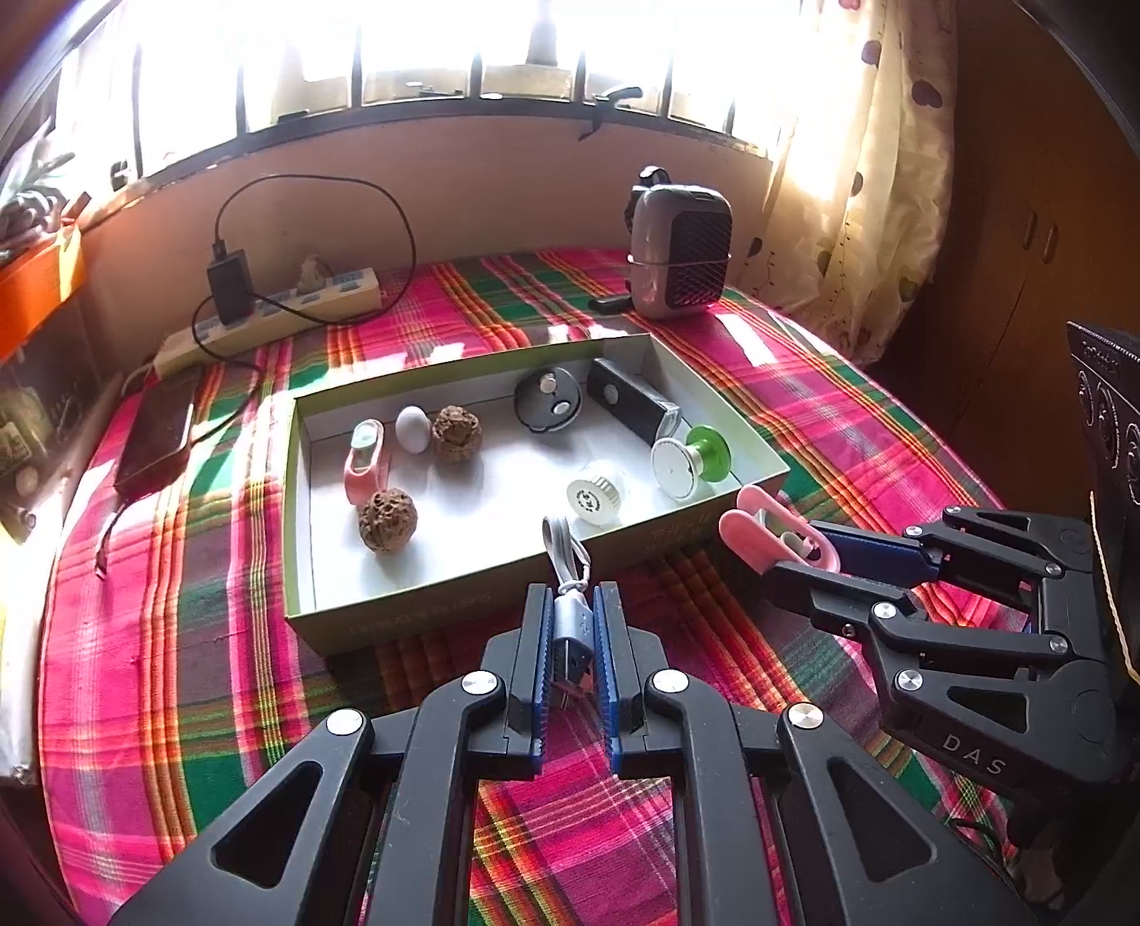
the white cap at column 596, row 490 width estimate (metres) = 0.03
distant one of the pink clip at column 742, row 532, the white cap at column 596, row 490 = white cap
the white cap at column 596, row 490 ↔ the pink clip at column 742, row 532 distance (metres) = 0.08
